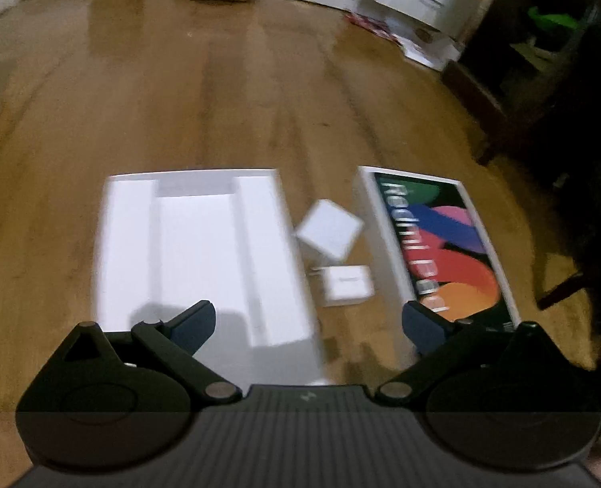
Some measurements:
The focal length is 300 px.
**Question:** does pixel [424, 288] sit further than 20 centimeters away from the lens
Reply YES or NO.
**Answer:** YES

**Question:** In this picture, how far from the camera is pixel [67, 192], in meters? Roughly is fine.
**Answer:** 0.26 meters

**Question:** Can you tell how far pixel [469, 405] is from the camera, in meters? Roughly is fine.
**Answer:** 0.05 meters

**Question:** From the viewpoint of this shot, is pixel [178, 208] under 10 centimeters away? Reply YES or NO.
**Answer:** NO

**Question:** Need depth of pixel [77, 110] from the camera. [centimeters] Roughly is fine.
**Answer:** 32 centimeters

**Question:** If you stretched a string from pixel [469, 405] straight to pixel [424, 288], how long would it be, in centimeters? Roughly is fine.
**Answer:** 24 centimeters

